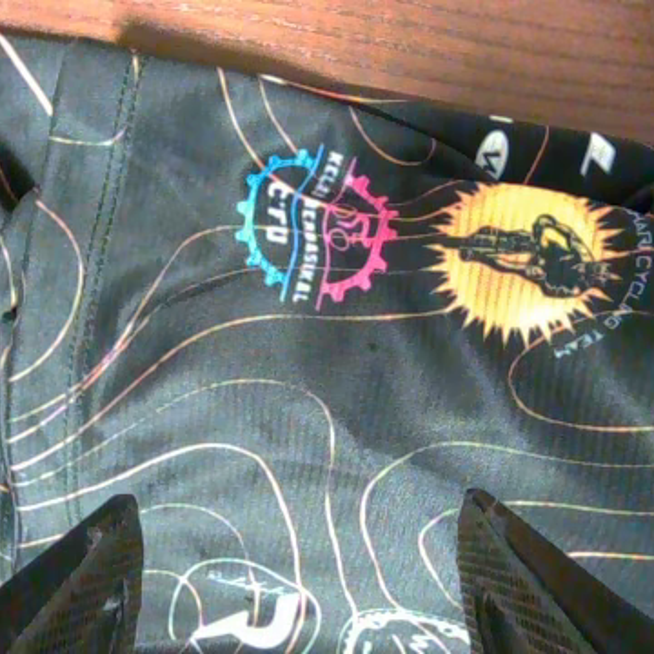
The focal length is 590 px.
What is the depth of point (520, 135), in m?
0.144
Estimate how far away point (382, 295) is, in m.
0.136
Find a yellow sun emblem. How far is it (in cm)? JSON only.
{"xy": [522, 242], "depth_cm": 12.6}
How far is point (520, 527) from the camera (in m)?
0.079
